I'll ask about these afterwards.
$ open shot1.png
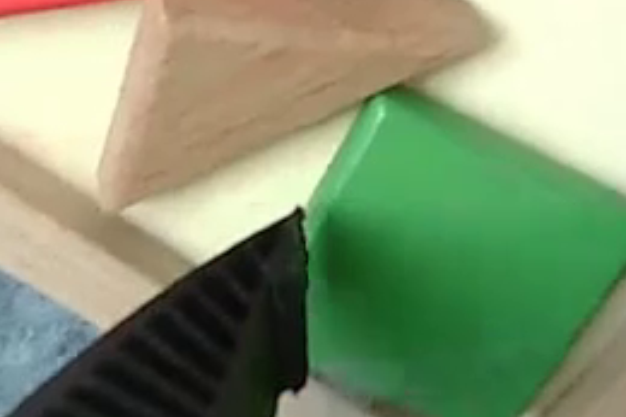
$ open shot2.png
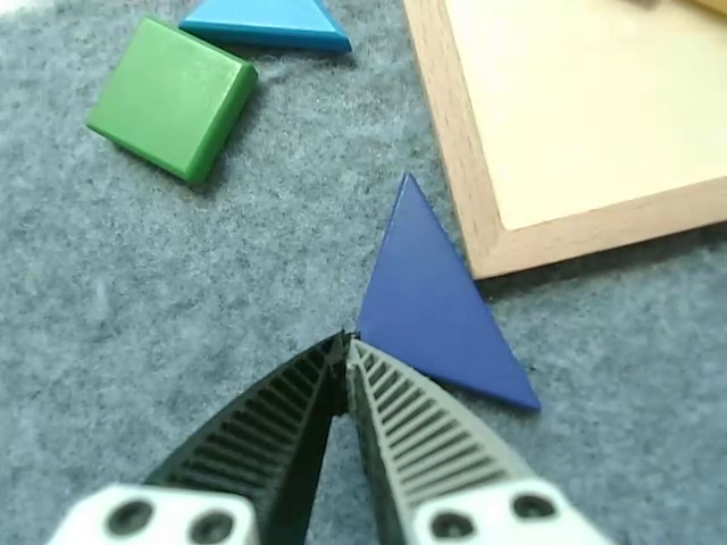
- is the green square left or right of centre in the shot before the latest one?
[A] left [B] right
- B
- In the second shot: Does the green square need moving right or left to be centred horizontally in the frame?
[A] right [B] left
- A
